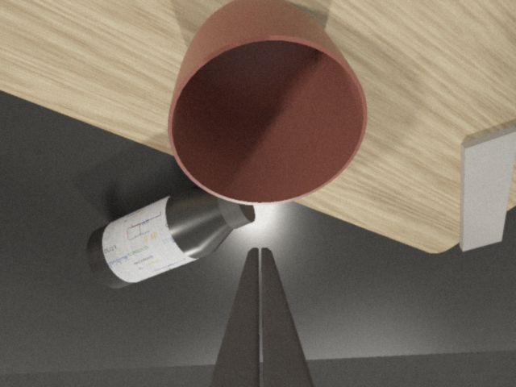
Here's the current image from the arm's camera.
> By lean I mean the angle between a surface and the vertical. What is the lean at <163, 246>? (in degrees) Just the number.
62
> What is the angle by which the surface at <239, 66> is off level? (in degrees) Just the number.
0
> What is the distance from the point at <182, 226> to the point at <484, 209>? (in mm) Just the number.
246
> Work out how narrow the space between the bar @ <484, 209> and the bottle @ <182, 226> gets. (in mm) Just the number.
152
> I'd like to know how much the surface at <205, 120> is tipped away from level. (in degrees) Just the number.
83
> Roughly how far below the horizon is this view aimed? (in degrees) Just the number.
45
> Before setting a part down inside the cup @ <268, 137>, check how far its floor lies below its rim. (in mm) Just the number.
68
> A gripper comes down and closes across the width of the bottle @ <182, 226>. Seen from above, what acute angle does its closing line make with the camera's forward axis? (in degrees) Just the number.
27
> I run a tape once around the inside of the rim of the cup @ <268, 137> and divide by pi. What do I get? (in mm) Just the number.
76
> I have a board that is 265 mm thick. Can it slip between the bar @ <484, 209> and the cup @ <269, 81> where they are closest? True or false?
False
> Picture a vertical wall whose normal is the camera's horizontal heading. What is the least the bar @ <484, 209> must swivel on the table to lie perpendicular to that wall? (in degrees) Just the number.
19
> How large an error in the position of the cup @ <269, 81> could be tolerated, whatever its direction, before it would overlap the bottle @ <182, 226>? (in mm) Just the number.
35
